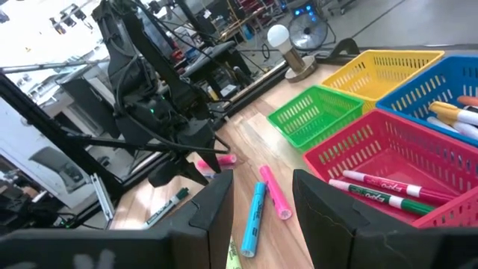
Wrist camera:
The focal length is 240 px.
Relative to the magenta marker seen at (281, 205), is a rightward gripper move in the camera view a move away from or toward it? toward
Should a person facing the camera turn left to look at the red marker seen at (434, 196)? yes
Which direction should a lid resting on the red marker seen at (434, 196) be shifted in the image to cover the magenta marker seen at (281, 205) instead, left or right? left
